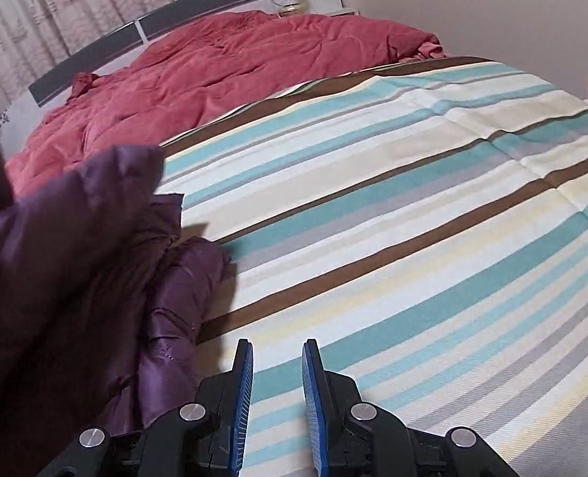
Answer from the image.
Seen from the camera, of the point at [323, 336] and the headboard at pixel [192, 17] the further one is the headboard at pixel [192, 17].
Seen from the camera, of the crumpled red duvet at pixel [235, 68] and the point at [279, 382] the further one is the crumpled red duvet at pixel [235, 68].
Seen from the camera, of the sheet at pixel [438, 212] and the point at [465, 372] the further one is the sheet at pixel [438, 212].
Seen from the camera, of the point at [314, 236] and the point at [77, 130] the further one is the point at [77, 130].
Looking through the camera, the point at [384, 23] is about 0.682 meters away.
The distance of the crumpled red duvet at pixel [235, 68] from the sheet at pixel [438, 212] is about 0.743 meters.
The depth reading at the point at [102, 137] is 0.640 meters.
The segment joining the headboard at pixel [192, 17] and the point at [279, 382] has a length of 2.384 meters.
